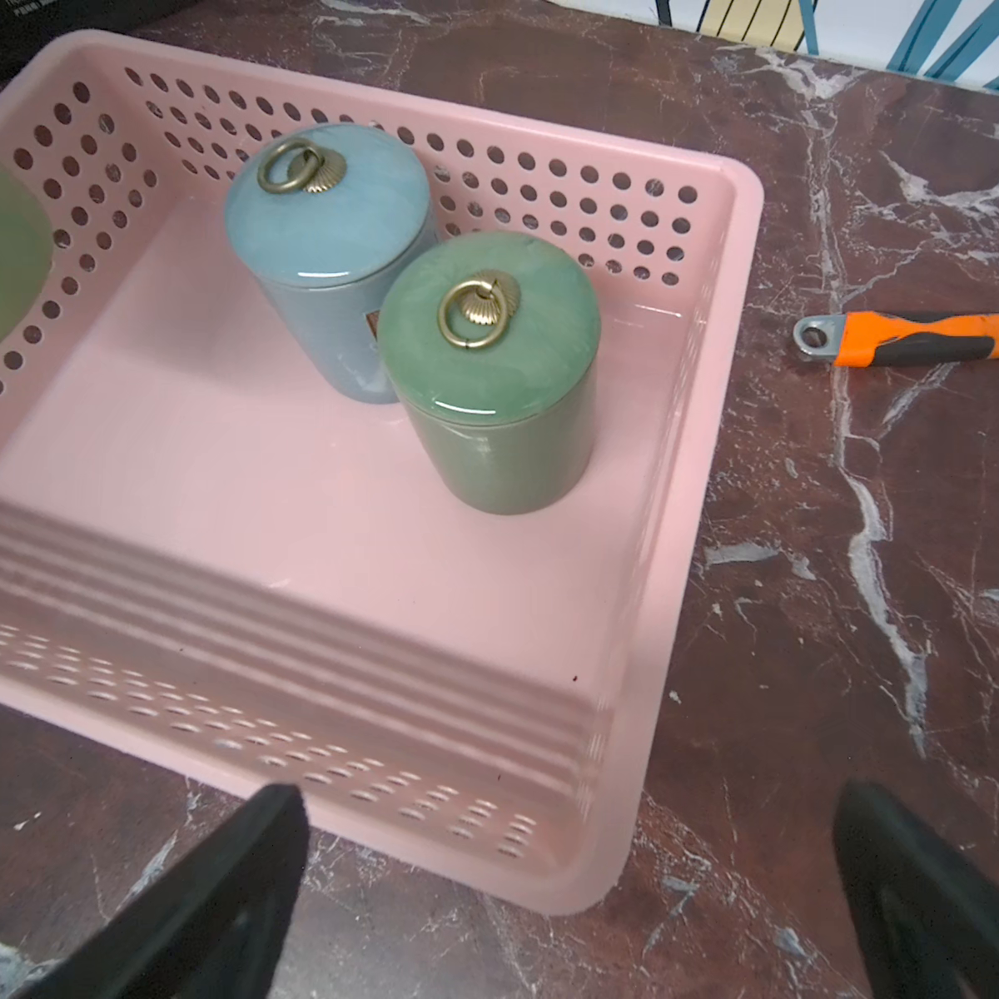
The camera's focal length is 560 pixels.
To shift a digital zoom from framing the olive canister @ 489,314 to framing the blue canister @ 328,202, which horizontal direction must the view pan in the image, right or left?
Left
If the olive canister @ 489,314 is pushed straight away from the blue canister @ 328,202, which way does the olive canister @ 489,314 slide in the image, right or left?
Right
